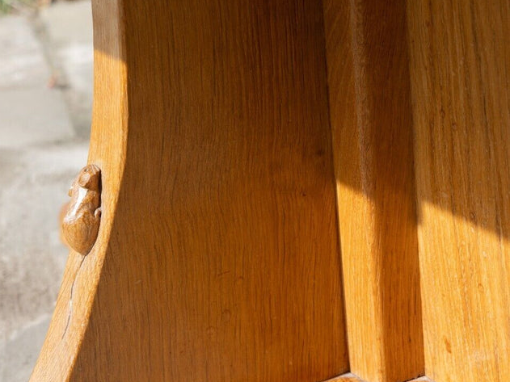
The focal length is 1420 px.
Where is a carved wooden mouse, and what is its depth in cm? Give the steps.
Position in the image: (82, 211)
Edge pixels: (76, 251), (90, 164)
Size in pixels = √((90 − 76)² + (251 − 164)²) = 88 px
Physical size ≈ 5.8 cm
Depth = focal length × physical size ÷ size in pixels = 1420 × 5.8 ÷ 88 = 93.6 cm
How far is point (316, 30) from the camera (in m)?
0.940
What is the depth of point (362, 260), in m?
0.969
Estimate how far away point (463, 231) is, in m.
0.932
